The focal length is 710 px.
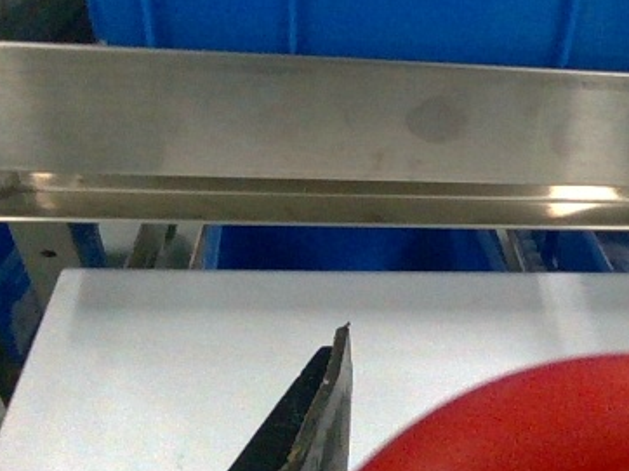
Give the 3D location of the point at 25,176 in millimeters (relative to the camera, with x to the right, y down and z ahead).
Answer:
(-154, -32, 407)

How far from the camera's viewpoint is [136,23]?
0.33m

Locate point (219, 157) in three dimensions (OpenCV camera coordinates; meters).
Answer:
(-0.045, -0.039, 0.357)

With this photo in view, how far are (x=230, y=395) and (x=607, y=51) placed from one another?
27.1cm

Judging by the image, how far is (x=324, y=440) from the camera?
8.0cm

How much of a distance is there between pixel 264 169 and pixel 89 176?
10.1 centimetres

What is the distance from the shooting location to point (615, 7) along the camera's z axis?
319 mm

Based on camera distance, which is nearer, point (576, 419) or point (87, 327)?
point (576, 419)

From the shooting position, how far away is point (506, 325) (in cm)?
43.3

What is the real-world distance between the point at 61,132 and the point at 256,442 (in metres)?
0.30

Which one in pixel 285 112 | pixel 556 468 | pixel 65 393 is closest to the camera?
pixel 556 468

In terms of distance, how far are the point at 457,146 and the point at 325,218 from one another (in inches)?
3.32

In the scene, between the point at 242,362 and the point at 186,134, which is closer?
the point at 186,134

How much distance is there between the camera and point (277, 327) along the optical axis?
17.05 inches

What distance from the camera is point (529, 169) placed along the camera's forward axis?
35.6cm

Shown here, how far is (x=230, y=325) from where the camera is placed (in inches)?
17.12

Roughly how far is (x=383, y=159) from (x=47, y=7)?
22.9cm

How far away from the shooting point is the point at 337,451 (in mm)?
90

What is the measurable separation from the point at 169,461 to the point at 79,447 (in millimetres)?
46

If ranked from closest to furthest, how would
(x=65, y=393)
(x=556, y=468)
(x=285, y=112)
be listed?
(x=556, y=468) < (x=285, y=112) < (x=65, y=393)

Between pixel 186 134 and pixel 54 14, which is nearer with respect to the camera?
pixel 186 134

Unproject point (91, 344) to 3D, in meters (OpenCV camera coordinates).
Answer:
(-0.125, 0.062, 0.426)

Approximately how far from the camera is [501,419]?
6.3 centimetres
